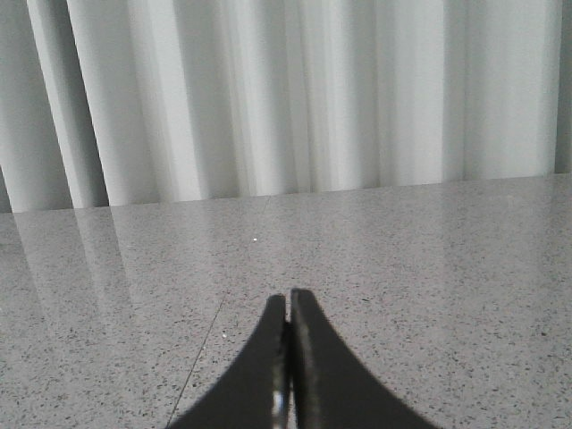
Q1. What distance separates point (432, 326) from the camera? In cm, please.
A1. about 31.9 centimetres

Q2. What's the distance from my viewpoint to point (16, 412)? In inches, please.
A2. about 10.8 inches

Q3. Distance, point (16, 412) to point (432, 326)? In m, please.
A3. about 0.280 metres

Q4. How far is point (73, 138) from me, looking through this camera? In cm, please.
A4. about 72.5 centimetres

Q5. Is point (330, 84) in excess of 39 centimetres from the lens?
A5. yes

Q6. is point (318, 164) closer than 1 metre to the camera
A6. yes

